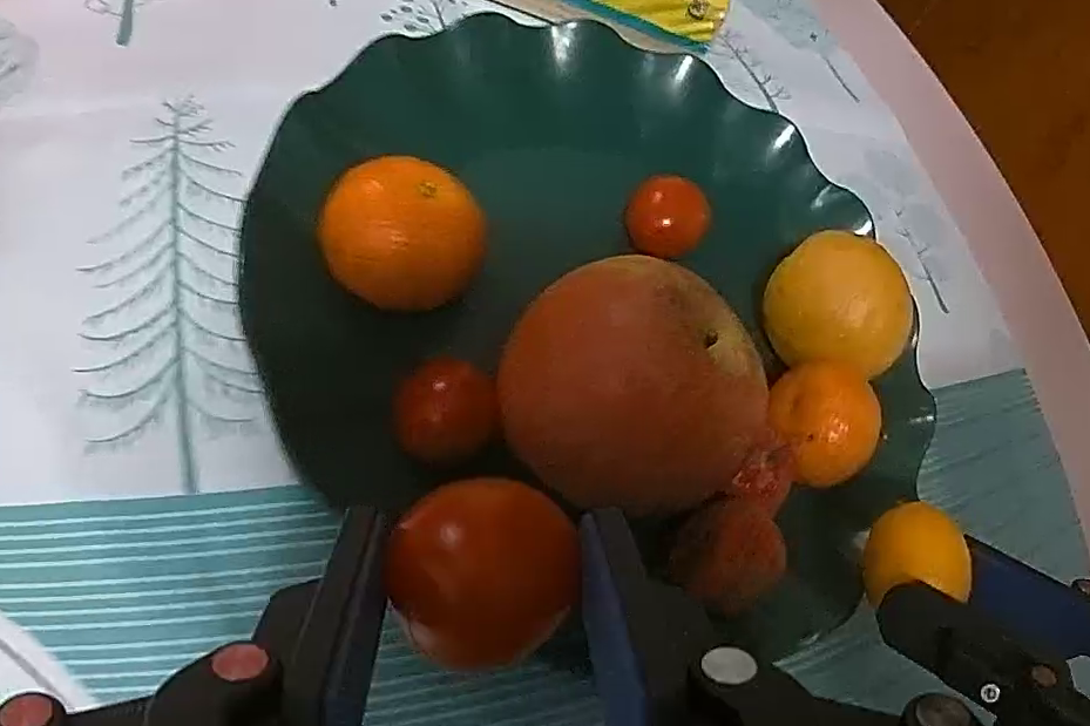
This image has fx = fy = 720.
Reading the photo right to left like a line of Arabic text, do you come to the small orange @ (918, 550) after or before the photo's centre?
Before.
Would the horizontal pixel coordinate of the centre be smaller than that of the small orange @ (918, 550)?
Yes.
